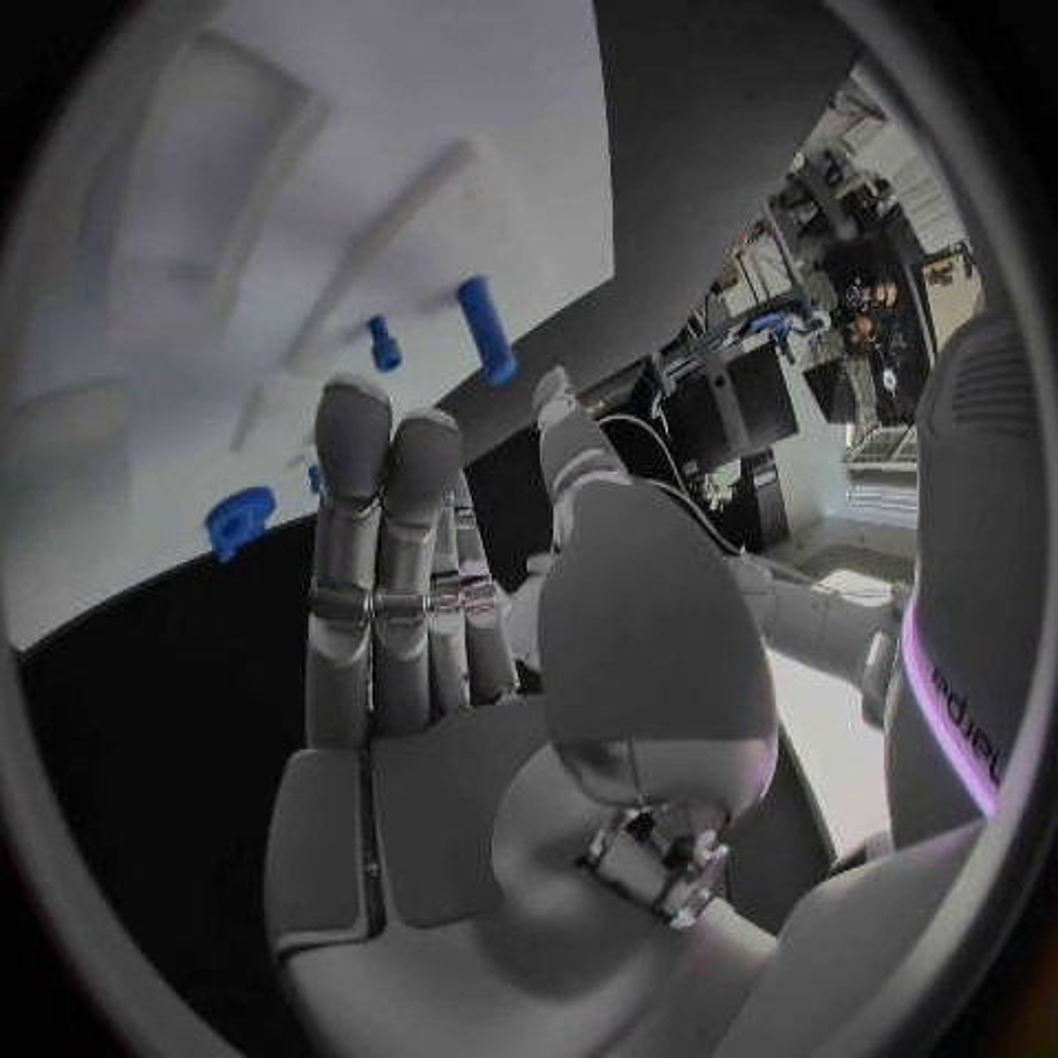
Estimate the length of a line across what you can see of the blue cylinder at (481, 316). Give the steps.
True size ≈ 4.6 cm
Edge pixels: (468, 281), (505, 383)
Apparent size = √((505 − 468)² + (383 − 281)²) = 109 px
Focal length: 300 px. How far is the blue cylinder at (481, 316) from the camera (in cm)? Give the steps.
Depth = focal length × true size / apparent size = 300 × 4.6 / 109 = 12.7 cm
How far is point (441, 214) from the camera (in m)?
0.08
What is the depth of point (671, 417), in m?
1.14
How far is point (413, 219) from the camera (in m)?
0.08
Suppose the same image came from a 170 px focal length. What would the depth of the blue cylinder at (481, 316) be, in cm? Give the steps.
Depth = focal length × true size / apparent size = 170 × 4.6 / 109 = 7.2 cm
